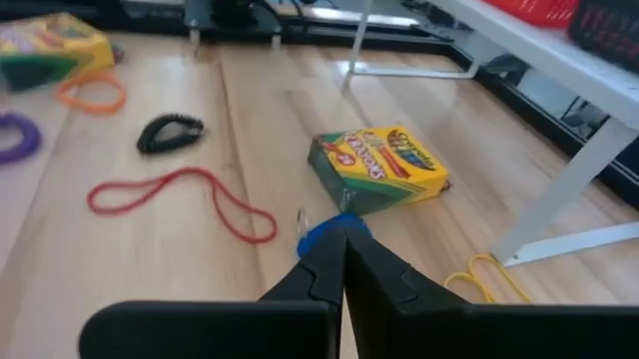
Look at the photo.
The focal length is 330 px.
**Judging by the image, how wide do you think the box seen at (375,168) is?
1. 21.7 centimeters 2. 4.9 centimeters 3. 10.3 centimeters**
3

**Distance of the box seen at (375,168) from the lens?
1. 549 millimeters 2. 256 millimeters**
2

